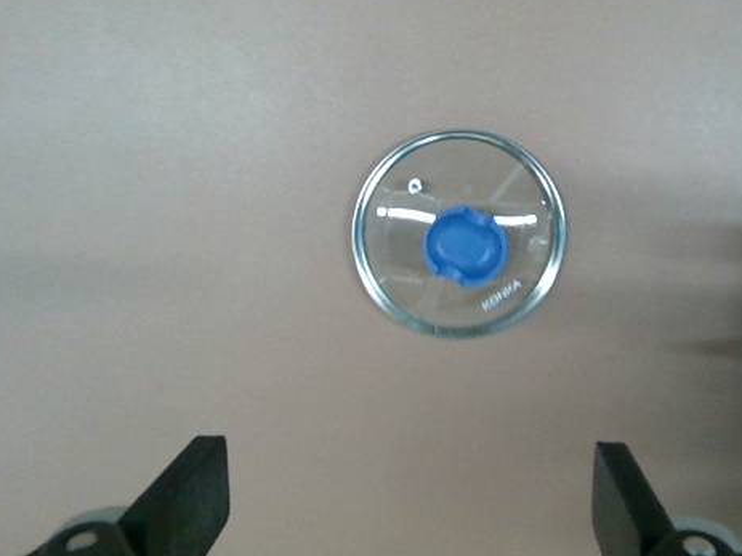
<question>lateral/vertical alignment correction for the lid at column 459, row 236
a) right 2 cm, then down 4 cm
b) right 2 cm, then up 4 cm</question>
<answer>b) right 2 cm, then up 4 cm</answer>
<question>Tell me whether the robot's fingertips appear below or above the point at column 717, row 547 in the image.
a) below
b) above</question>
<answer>b) above</answer>
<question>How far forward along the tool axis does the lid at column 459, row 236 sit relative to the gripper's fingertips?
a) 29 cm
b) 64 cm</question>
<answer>a) 29 cm</answer>
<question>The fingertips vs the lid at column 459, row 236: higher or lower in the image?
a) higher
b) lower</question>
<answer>b) lower</answer>
